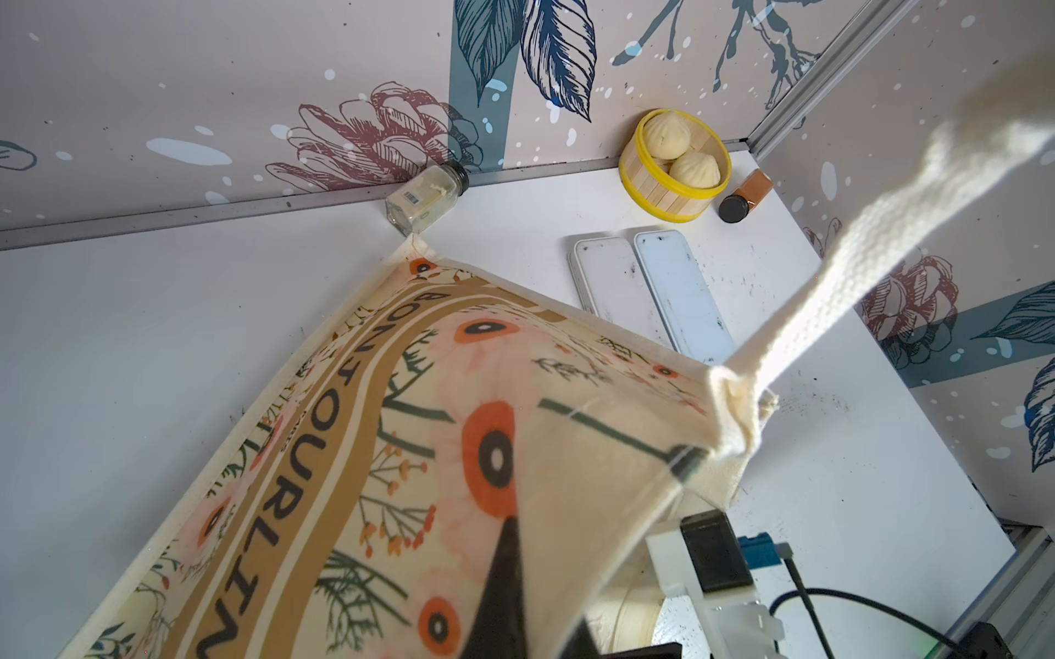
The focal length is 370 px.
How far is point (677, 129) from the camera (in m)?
0.570
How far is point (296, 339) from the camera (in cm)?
38.7
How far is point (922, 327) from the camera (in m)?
0.618
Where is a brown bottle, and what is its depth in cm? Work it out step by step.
Location: (738, 204)
Edges: (722, 220), (766, 175)
Size in the image = sqrt((766 - 722)^2 + (220 - 175)^2) = 63 px
Actual size: about 11.0 cm
Depth = focal length * actual size / size in the image = 370 * 11.0 / 63 = 64.6 cm
